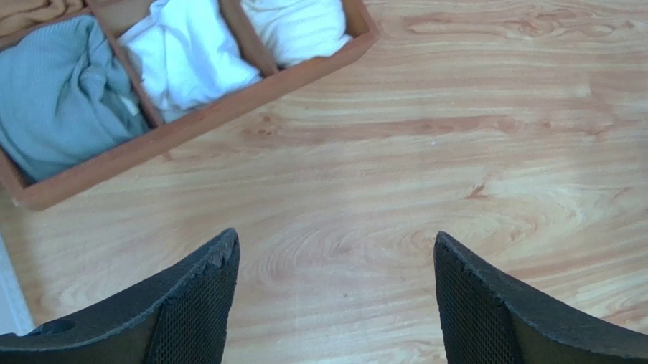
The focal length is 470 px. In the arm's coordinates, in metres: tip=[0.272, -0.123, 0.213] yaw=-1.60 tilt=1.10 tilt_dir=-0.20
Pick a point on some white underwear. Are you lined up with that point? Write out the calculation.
White underwear: at (187, 48)
Going straight down, the gripper lands at: (244, 259)
Gap right in the picture ~ -0.051 m
Gap up in the picture ~ 0.138 m
Picture right, in the arm's axes = (cos(yaw), sin(yaw)) = (cos(-1.60), sin(-1.60)) = (-0.029, -1.000)
Picture up, in the arm's axes = (-sin(yaw), cos(yaw)) = (1.000, -0.029)
Move = gap right * picture right + gap up * picture up = -0.051 * (-0.029, -1.000) + 0.138 * (1.000, -0.029) = (0.139, 0.047) m
Target = tip + move = (0.272, -0.123) + (0.139, 0.047) = (0.411, -0.076) m
Length of the move = sqrt(0.139**2 + 0.047**2) = 0.147 m
Lined up (within 0.02 m)? 0.147 >= 0.02, so no
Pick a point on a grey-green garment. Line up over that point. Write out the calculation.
Grey-green garment: at (50, 97)
Going straight down, the gripper lands at: (244, 259)
Gap right in the picture ~ -0.124 m
Gap up in the picture ~ 0.087 m
Picture right, in the arm's axes = (cos(yaw), sin(yaw)) = (cos(-1.60), sin(-1.60)) = (-0.029, -1.000)
Picture up, in the arm's axes = (-sin(yaw), cos(yaw)) = (1.000, -0.029)
Move = gap right * picture right + gap up * picture up = -0.124 * (-0.029, -1.000) + 0.087 * (1.000, -0.029) = (0.091, 0.121) m
Target = tip + move = (0.272, -0.123) + (0.091, 0.121) = (0.363, -0.002) m
Length of the move = sqrt(0.091**2 + 0.121**2) = 0.151 m
Already lined up (within 0.02 m)? 0.151 >= 0.02, so no
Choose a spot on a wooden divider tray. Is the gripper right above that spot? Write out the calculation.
Wooden divider tray: at (196, 123)
Going straight down, the gripper lands at: (244, 259)
Gap right in the picture ~ -0.042 m
Gap up in the picture ~ 0.085 m
Picture right, in the arm's axes = (cos(yaw), sin(yaw)) = (cos(-1.60), sin(-1.60)) = (-0.029, -1.000)
Picture up, in the arm's axes = (-sin(yaw), cos(yaw)) = (1.000, -0.029)
Move = gap right * picture right + gap up * picture up = -0.042 * (-0.029, -1.000) + 0.085 * (1.000, -0.029) = (0.086, 0.040) m
Target = tip + move = (0.272, -0.123) + (0.086, 0.040) = (0.358, -0.083) m
Length of the move = sqrt(0.086**2 + 0.040**2) = 0.095 m
Lined up (within 0.02 m)? 0.095 >= 0.02, so no
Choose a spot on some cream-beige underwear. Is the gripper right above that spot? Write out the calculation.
Cream-beige underwear: at (290, 0)
Going straight down, the gripper lands at: (244, 259)
Gap right in the picture ~ 0.014 m
Gap up in the picture ~ 0.176 m
Picture right, in the arm's axes = (cos(yaw), sin(yaw)) = (cos(-1.60), sin(-1.60)) = (-0.029, -1.000)
Picture up, in the arm's axes = (-sin(yaw), cos(yaw)) = (1.000, -0.029)
Move = gap right * picture right + gap up * picture up = 0.014 * (-0.029, -1.000) + 0.176 * (1.000, -0.029) = (0.176, -0.019) m
Target = tip + move = (0.272, -0.123) + (0.176, -0.019) = (0.448, -0.142) m
Length of the move = sqrt(0.176**2 + (-0.019)**2) = 0.177 m
Lined up (within 0.02 m)? 0.177 >= 0.02, so no
